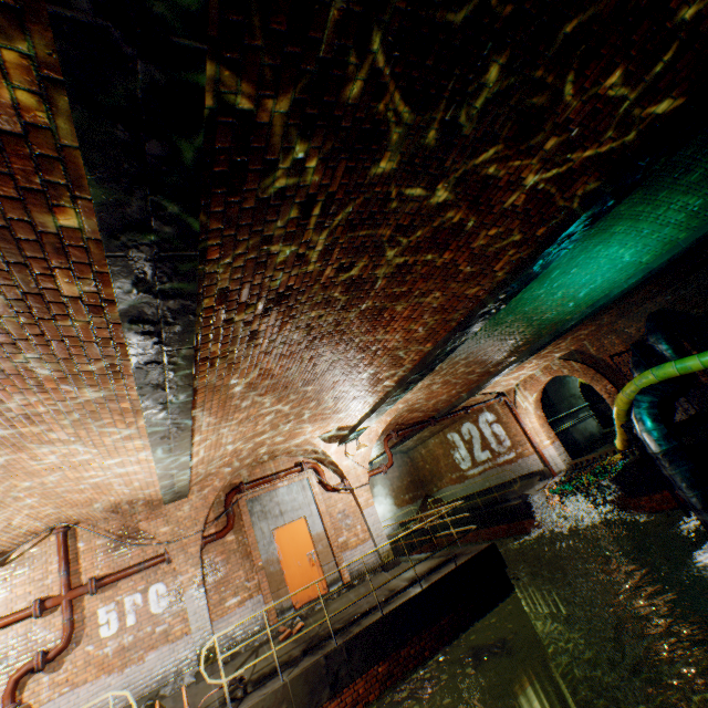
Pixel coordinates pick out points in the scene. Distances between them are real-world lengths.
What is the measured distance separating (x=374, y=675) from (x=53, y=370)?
344 inches

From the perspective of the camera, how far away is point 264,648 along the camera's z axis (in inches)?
342

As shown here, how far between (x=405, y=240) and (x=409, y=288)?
41.7 inches

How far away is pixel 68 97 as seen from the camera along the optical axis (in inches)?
65.4

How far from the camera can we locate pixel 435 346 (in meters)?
6.95

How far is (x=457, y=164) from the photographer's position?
11.4 feet

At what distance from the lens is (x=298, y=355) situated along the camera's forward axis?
5.68 metres

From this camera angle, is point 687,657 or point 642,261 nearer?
point 642,261

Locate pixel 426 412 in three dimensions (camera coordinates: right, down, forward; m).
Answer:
(2.90, 2.32, 14.16)

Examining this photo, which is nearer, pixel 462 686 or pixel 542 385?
pixel 462 686

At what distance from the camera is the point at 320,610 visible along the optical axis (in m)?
9.64

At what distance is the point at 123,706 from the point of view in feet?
25.0

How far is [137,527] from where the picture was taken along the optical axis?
30.6 feet

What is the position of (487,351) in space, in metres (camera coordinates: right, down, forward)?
(3.85, -0.08, 10.21)

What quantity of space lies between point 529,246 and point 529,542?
1462 cm

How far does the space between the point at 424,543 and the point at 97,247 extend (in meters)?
21.5

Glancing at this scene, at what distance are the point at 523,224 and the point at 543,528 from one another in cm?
1410

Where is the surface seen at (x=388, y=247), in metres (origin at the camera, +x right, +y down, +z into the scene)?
(0.41, -1.27, 4.20)

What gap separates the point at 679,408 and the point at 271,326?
1407cm

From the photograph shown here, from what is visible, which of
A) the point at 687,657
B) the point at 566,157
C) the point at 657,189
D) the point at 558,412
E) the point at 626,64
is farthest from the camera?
the point at 558,412

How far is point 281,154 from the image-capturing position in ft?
8.07

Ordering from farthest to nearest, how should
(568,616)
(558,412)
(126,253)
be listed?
(558,412), (568,616), (126,253)

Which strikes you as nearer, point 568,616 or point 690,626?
point 690,626
